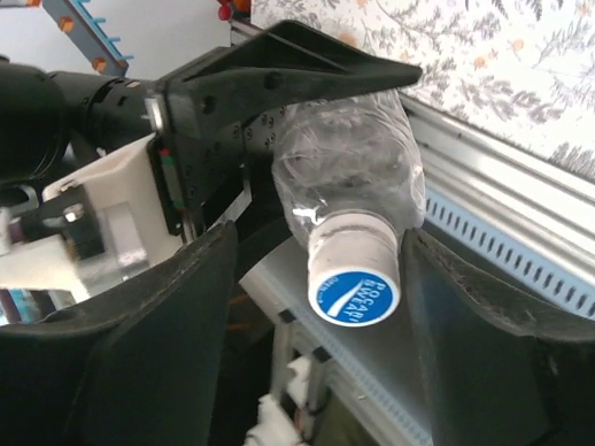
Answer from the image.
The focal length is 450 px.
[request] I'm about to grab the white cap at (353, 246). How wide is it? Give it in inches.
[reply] 1.1in
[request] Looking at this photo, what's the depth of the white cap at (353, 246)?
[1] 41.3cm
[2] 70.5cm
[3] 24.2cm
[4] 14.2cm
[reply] 4
